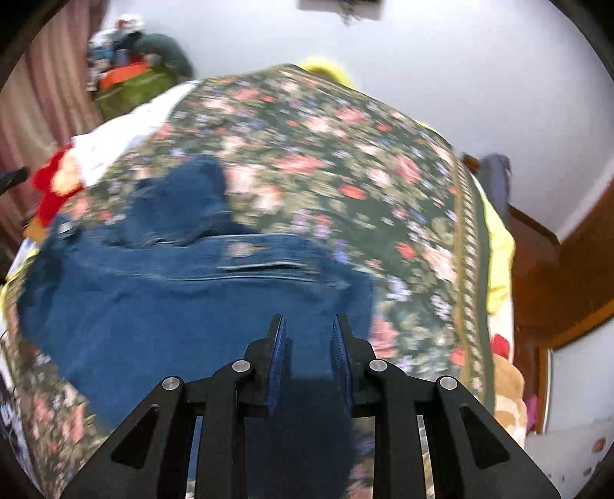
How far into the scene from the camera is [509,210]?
0.984 m

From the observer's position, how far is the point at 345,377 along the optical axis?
0.078 meters

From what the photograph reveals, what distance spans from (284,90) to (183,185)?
403mm

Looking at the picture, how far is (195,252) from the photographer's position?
216 mm

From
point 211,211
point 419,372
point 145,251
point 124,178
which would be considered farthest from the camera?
point 124,178

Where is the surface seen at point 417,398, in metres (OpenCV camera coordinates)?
(0.036, 0.047, 0.063)

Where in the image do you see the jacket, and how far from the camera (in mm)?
(173, 299), 214 mm

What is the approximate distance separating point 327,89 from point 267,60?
0.921 meters

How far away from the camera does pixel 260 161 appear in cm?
29.0

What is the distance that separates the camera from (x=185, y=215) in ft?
0.734

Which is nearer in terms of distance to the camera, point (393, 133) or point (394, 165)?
point (394, 165)

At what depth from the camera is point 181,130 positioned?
15.63 inches

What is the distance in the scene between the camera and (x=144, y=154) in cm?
36.5

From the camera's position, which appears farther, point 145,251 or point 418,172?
point 418,172

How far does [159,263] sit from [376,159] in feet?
1.053

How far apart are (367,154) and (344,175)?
0.247 ft

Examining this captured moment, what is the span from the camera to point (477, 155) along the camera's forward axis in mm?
1058

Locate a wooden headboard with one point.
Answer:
(557, 268)

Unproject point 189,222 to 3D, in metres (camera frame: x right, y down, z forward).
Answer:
(-0.126, -0.038, 0.222)
